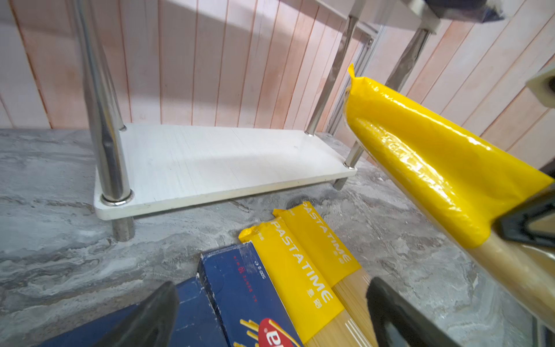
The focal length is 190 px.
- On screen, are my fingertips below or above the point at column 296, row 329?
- In the photo, the fingertips are above the point at column 296, row 329.
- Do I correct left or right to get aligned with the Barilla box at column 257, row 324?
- Left for the Barilla box at column 257, row 324.
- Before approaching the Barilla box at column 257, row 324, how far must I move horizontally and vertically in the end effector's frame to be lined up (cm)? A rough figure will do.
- It's 1 centimetre to the left and 11 centimetres down.
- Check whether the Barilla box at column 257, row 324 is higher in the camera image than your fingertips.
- No.
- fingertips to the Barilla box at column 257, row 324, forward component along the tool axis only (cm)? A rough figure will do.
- Looks like 4 centimetres.
